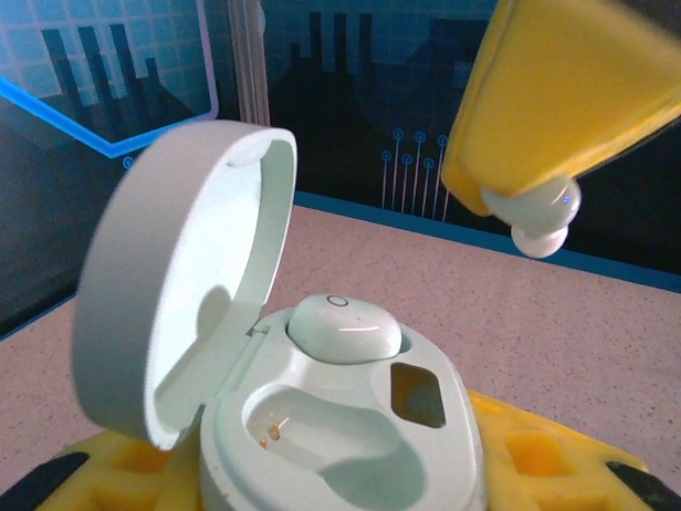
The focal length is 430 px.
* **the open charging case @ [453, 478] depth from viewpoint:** 5 centimetres.
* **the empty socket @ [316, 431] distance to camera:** 6 centimetres.
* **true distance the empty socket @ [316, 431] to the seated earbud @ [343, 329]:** 2 centimetres.
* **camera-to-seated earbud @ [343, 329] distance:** 7 centimetres.
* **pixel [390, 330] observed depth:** 8 centimetres.
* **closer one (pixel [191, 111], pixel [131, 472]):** Pixel [131, 472].
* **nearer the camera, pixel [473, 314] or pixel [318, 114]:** Pixel [473, 314].
